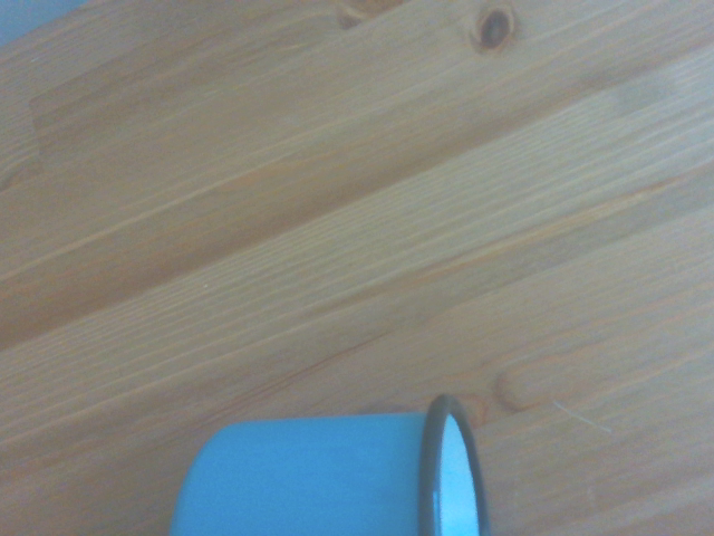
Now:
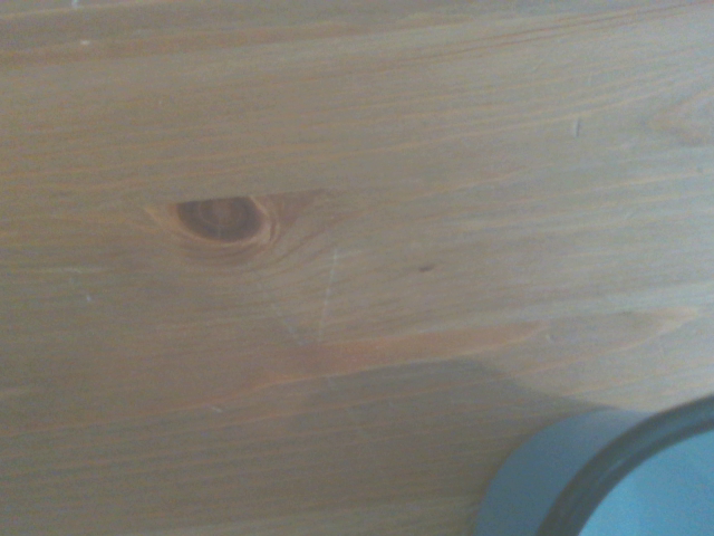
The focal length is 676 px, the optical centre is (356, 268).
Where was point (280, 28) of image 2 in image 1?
[42, 455]
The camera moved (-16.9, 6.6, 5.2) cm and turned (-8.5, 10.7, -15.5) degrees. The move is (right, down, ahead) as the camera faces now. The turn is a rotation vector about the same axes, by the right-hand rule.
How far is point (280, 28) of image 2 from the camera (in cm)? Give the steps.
Match in image 1: (42, 455)
Lens distortion: small
Without the rotation = (42, 455) rotated by (8.5, -10.7, 15.5) degrees = (-148, 251)
Shift in x = -148 - 280 = -428 px
Pixels from centre = -148 - 356 = -504 px
Depth = (focal length * move right - pixels from centre * move ahead) / shift = (676 * (-16.9) - (-504) * 5.2) / (-428) = (-11424.4 - (-2620.8)) / (-428) = -8803.6 / (-428) = 20.6 cm
